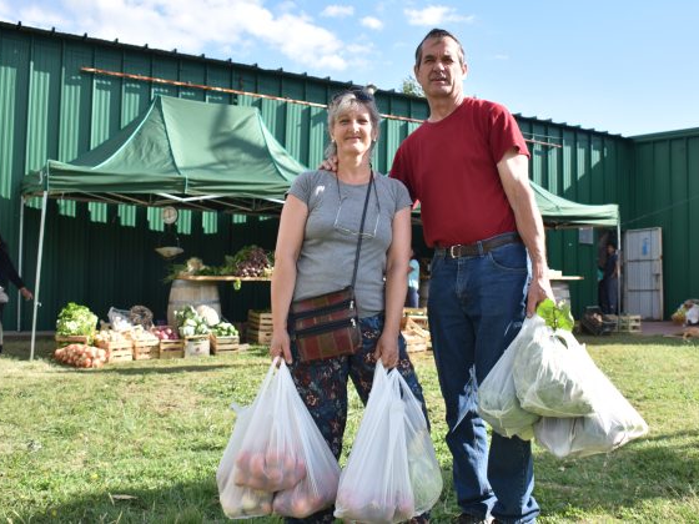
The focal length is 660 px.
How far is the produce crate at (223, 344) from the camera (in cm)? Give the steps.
Edges: (210, 344), (240, 344)
Physical span ≈ 39.6 cm
Apparent span = 240 - 210 = 30 px
Distance from the camera = focal length × physical span / apparent span = 660 × 39.6 / 30 = 871.2 cm
